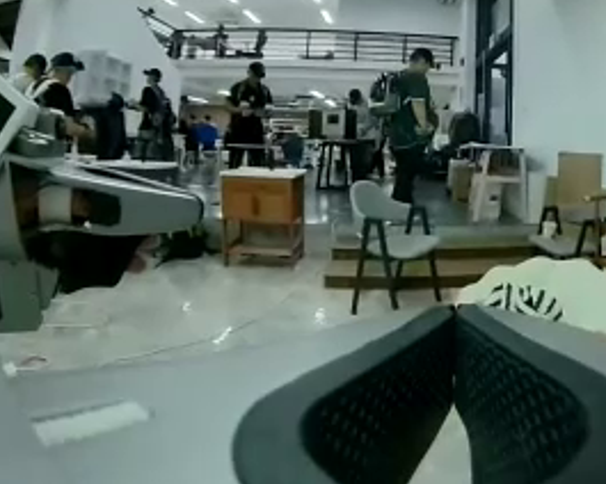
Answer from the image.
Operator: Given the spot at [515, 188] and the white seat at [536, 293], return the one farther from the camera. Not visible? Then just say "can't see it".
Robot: The spot at [515, 188].
